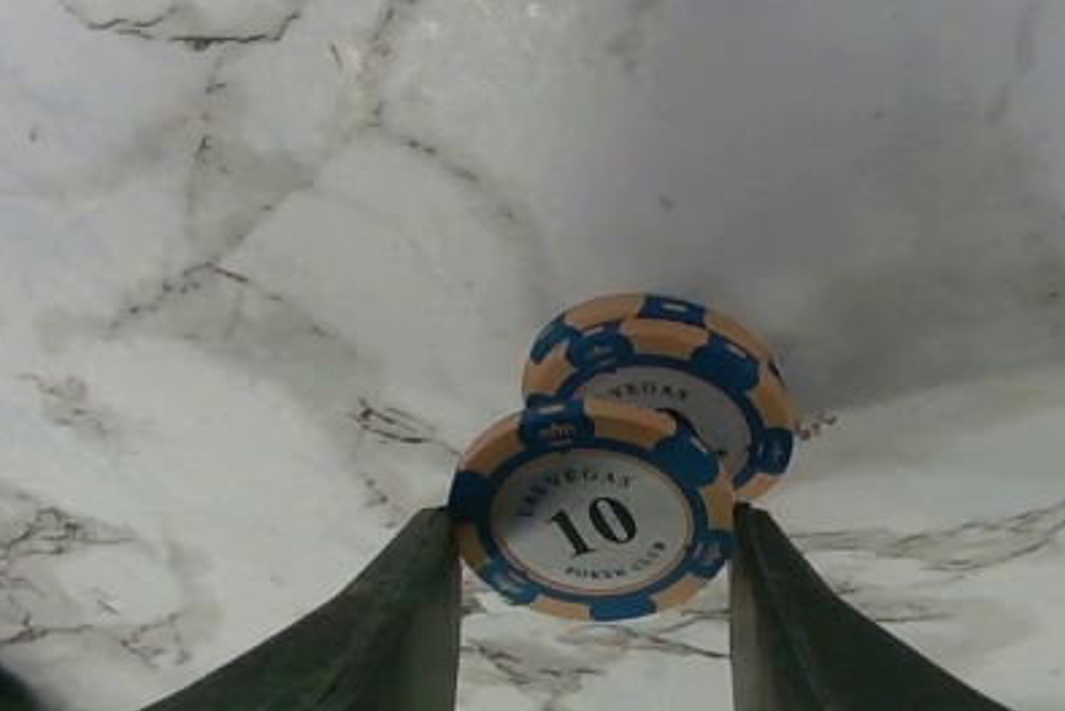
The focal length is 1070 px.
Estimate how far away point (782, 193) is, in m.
0.133
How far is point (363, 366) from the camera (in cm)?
16.8
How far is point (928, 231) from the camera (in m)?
0.133
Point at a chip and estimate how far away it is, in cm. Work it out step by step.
Location: (593, 506)
Edge pixels: (452, 510), (731, 510)
Size in pixels = 731 - 452 = 279 px
Actual size ≈ 3.7 cm
Distance = focal length * actual size / size in pixels = 1070 * 3.7 / 279 = 14.2 cm
